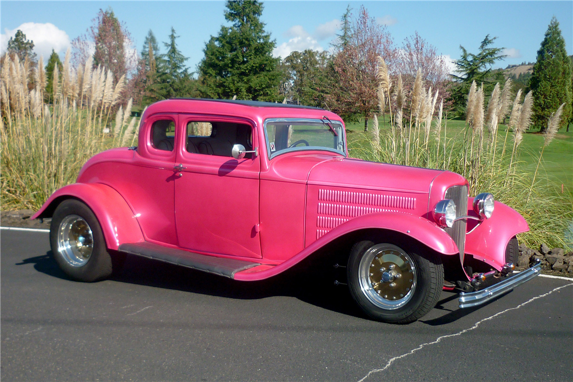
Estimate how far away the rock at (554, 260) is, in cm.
544.7
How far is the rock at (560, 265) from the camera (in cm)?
538.3
